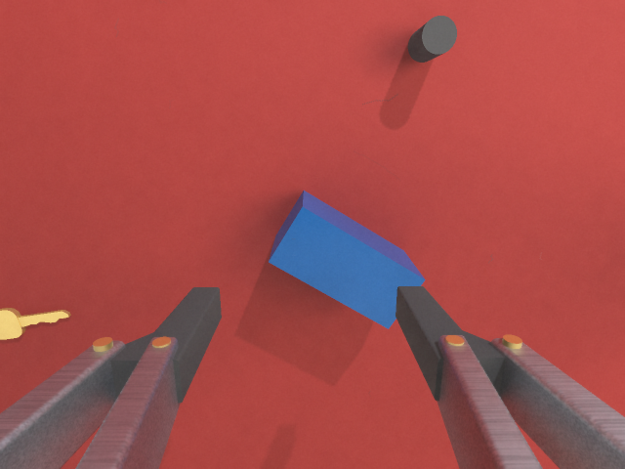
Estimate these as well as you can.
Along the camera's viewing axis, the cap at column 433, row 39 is 6.8 inches out.
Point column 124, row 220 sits 8.8 inches from the camera.
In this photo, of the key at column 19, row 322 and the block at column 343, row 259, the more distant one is the key.
